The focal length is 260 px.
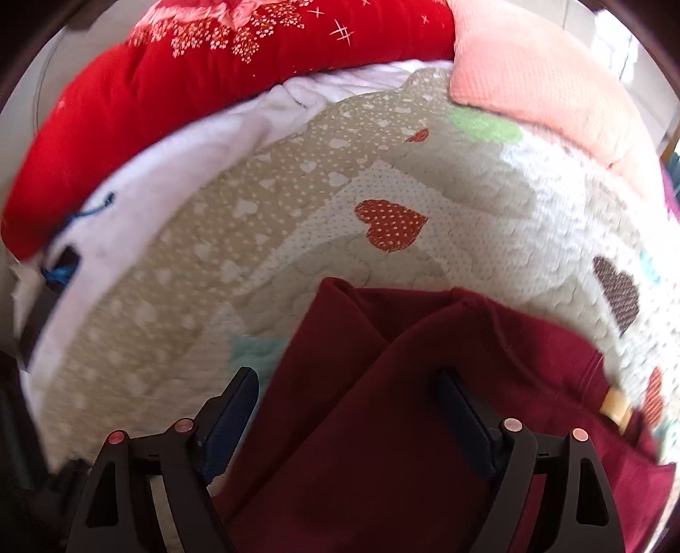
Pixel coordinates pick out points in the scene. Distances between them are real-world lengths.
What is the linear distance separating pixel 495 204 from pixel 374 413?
18.8cm

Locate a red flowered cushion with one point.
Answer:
(213, 85)

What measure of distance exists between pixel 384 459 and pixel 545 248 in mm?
196

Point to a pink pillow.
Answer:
[544,85]

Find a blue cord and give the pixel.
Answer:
(61, 275)

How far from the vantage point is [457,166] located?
20.0 centimetres

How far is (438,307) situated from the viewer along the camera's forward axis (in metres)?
0.132

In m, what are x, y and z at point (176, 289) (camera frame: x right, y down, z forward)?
(-0.112, -0.007, 0.154)

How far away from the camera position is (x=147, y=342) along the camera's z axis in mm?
138

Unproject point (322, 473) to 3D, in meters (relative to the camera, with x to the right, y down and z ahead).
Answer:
(-0.009, 0.079, 0.102)

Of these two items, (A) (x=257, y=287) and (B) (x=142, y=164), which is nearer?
(A) (x=257, y=287)

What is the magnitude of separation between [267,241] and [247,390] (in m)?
0.106

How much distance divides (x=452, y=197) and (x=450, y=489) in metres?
0.200

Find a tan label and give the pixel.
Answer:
(616, 406)

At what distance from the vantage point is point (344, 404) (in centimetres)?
10.9

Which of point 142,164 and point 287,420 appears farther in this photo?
point 142,164

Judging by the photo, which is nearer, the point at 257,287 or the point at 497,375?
the point at 497,375

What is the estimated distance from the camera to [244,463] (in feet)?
0.356

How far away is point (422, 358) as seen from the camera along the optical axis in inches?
4.42

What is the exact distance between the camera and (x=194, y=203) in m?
0.183

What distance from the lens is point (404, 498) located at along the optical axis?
97mm
